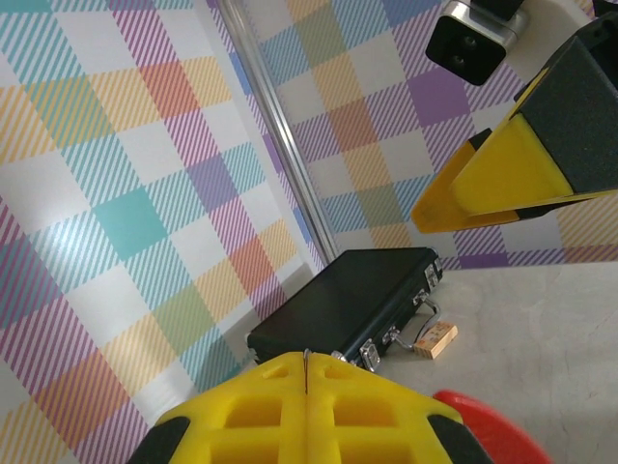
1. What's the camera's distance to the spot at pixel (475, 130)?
25.0 in
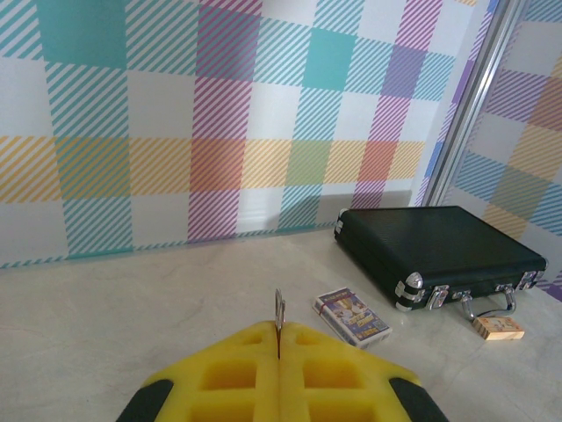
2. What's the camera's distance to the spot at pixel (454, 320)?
19.4 in
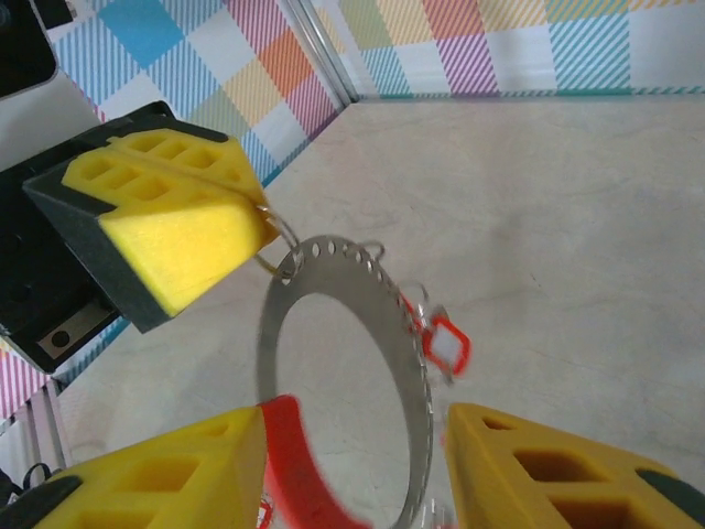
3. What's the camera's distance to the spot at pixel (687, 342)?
11.7 in
